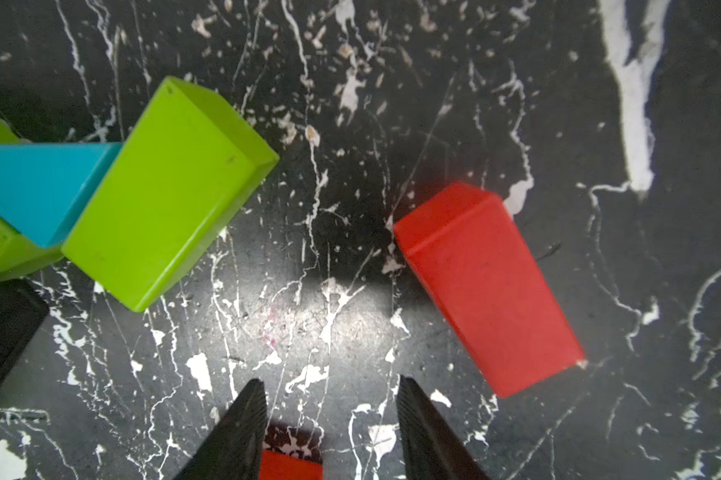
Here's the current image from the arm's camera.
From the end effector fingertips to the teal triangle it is 107 mm.
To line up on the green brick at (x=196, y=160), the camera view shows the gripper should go up.
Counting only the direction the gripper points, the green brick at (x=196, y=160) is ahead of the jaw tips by 10 mm.
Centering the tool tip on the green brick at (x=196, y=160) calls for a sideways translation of 37 mm left.
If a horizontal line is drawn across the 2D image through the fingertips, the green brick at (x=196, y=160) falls above it.
